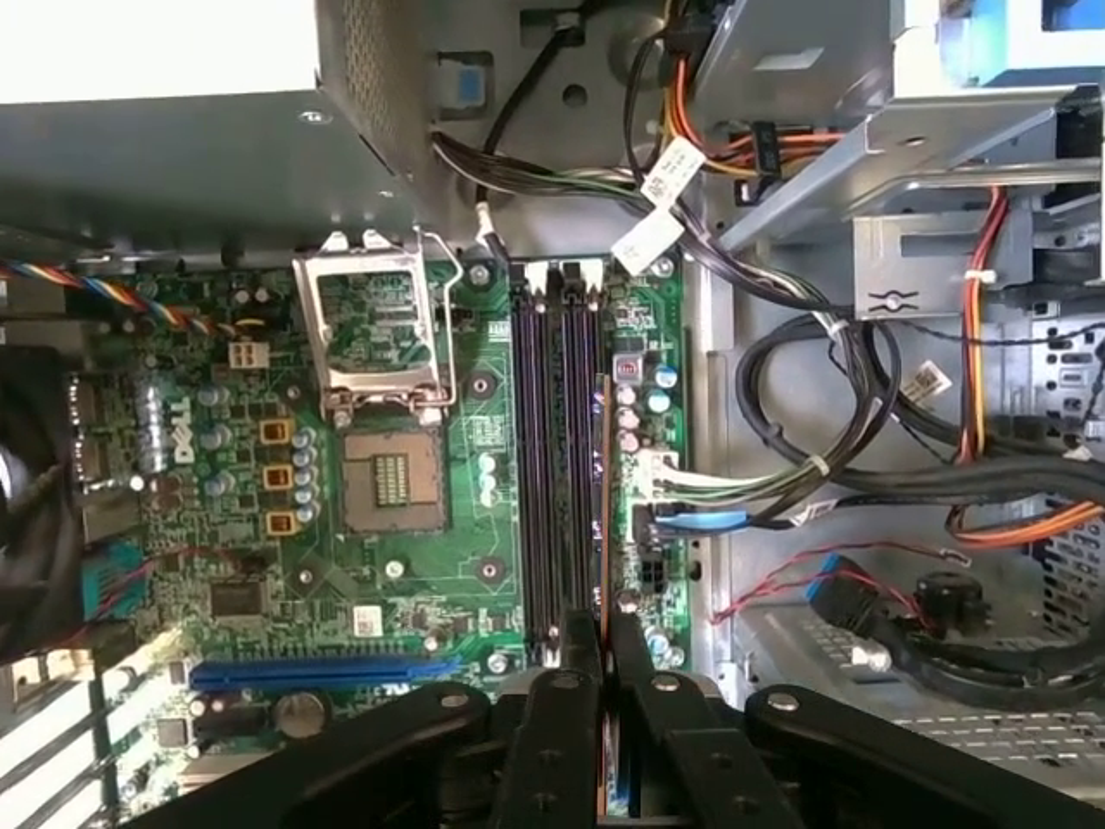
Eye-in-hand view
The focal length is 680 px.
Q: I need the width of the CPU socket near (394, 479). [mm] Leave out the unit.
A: 41
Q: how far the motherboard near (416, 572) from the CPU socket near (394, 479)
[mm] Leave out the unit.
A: 39
